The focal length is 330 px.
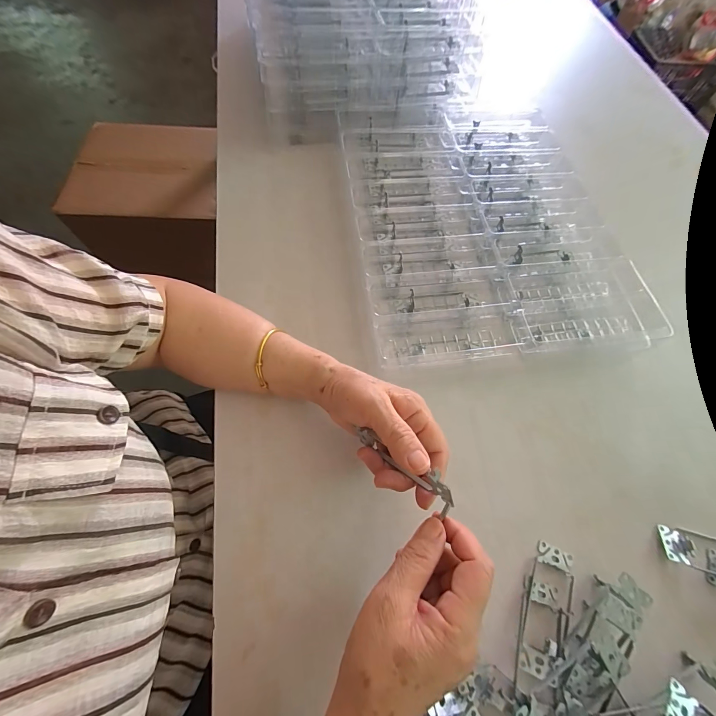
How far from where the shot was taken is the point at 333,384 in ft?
1.002

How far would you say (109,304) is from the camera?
0.274m

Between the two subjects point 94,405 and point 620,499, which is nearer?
point 94,405

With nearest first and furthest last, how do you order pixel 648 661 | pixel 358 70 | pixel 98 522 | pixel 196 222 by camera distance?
pixel 98 522 < pixel 648 661 < pixel 358 70 < pixel 196 222

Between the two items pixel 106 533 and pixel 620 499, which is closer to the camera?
pixel 106 533

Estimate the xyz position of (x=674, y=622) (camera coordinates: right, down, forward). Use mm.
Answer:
(292, 244, 305)

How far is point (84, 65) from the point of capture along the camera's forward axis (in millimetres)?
1776

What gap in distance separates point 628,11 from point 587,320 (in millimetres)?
2350

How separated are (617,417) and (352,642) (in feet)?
1.235

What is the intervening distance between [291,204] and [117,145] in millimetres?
737

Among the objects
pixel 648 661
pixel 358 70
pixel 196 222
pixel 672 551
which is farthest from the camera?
pixel 196 222

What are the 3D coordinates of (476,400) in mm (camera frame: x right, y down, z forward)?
(139, 50, 386)

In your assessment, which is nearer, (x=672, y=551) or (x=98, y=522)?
(x=98, y=522)

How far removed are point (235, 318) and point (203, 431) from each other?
21.1cm

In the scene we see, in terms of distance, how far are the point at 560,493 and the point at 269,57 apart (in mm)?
647

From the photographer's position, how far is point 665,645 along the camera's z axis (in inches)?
11.69

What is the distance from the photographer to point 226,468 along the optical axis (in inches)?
13.56

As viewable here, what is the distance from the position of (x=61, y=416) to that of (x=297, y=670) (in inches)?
10.88

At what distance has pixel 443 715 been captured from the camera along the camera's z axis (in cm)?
26.4

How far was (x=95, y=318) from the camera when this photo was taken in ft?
0.843

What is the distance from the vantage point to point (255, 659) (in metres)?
0.285

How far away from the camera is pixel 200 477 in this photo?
15.73 inches

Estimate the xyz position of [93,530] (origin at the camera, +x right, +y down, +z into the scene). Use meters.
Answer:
(-0.160, 0.104, 0.200)
